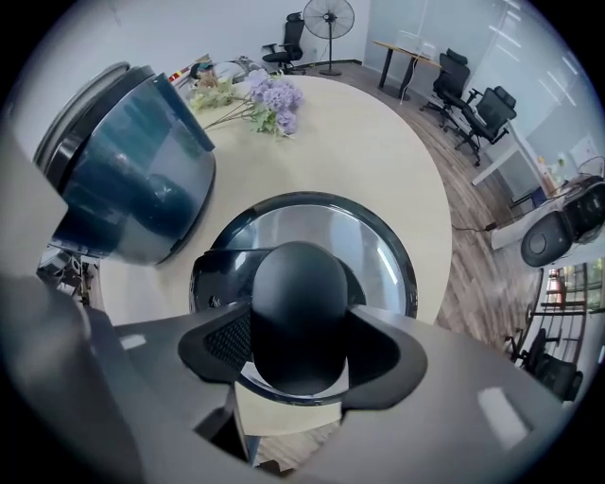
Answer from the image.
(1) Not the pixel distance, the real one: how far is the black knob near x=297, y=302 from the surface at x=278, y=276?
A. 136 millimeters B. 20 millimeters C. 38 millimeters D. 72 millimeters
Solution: B
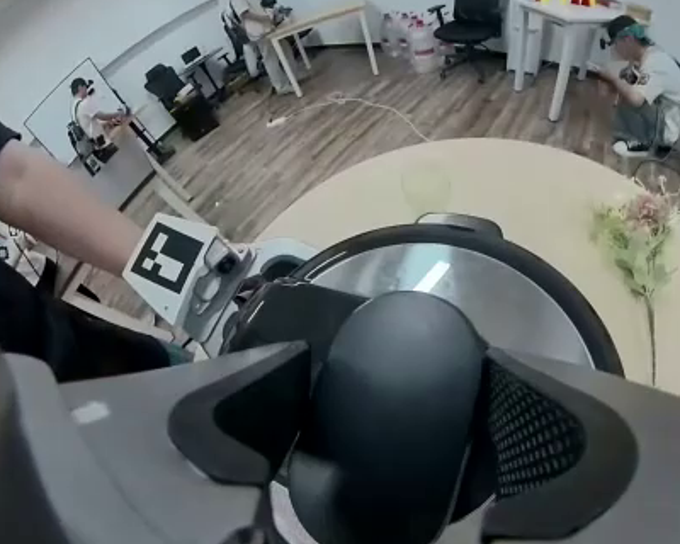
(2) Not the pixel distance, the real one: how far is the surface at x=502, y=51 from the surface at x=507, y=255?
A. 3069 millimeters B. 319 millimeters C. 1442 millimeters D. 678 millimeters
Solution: A
